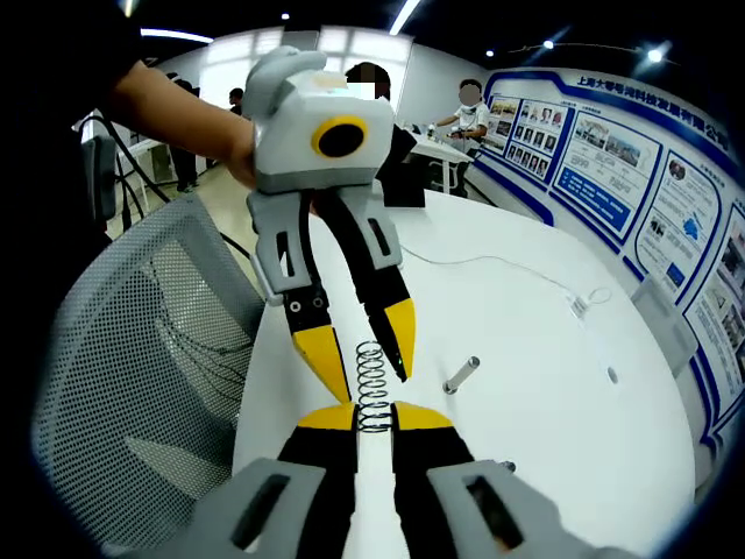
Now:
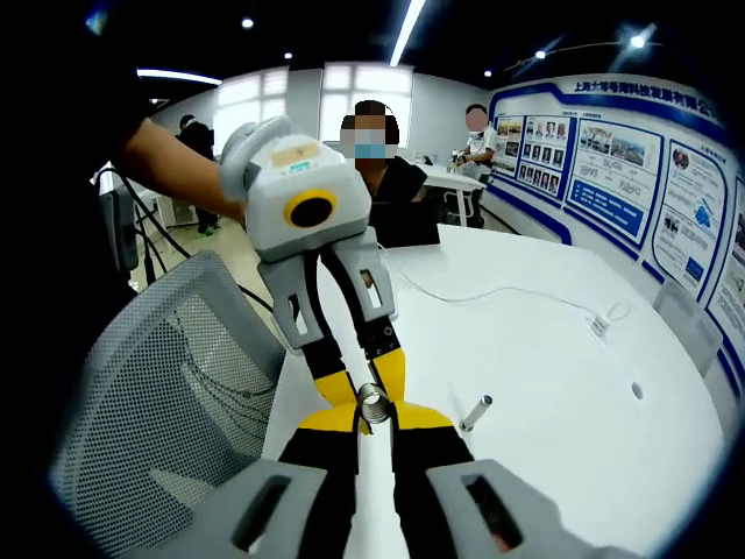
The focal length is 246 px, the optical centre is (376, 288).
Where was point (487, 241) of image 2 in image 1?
[472, 211]
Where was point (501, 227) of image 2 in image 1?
[484, 201]
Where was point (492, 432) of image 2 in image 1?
[476, 397]
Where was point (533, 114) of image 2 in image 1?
[530, 99]
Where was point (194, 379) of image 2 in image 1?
[170, 337]
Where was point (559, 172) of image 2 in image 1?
[549, 158]
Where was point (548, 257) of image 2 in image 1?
[533, 235]
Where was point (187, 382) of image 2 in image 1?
[163, 341]
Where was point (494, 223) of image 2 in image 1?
[477, 197]
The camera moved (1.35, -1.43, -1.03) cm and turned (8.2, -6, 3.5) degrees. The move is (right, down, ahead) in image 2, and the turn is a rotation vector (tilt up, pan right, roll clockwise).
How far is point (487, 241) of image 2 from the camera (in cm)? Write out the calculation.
In image 1: (472, 211)
Lens distortion: too large to triangulate
Estimated depth ≈ 69.7 cm
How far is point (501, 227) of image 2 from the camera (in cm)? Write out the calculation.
In image 1: (484, 201)
Lens distortion: too large to triangulate
Estimated depth ≈ 349.8 cm
